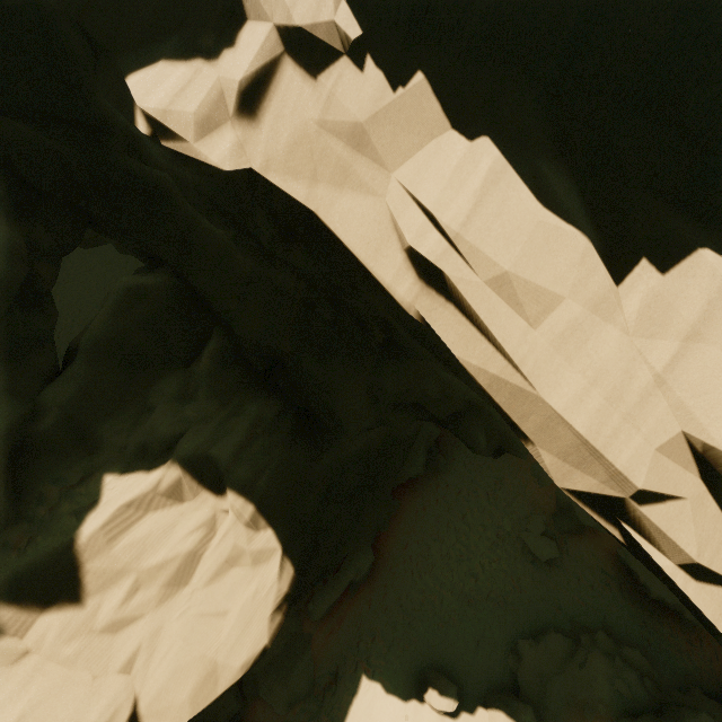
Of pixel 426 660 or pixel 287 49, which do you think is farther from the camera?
pixel 426 660

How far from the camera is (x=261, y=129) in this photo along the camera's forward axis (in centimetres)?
554

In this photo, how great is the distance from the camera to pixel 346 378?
32.5 ft

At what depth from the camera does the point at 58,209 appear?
33.4ft

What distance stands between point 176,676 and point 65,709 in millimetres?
2224

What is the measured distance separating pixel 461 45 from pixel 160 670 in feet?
46.8

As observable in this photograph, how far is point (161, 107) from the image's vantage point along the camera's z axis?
5.27 metres

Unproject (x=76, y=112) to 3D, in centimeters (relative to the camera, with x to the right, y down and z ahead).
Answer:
(-553, -483, 700)

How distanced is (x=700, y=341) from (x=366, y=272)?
451 centimetres

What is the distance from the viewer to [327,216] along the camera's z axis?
5656mm

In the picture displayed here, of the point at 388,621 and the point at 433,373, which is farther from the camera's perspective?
the point at 388,621

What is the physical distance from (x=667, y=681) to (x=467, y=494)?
35.4 ft

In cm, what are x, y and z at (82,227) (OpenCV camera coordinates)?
(-829, -398, 1076)

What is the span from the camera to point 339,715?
1294 cm

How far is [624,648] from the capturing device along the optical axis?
51.1 ft

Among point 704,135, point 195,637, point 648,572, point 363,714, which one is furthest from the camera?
point 648,572

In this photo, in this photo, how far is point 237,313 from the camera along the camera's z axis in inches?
400

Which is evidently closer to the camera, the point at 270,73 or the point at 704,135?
the point at 704,135

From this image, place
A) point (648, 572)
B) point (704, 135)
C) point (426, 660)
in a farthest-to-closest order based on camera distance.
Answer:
point (648, 572)
point (426, 660)
point (704, 135)

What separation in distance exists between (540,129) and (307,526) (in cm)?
1159

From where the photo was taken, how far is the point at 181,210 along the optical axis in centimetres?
991

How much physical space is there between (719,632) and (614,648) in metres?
15.0

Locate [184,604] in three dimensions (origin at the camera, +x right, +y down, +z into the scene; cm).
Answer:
(-467, 643, 955)
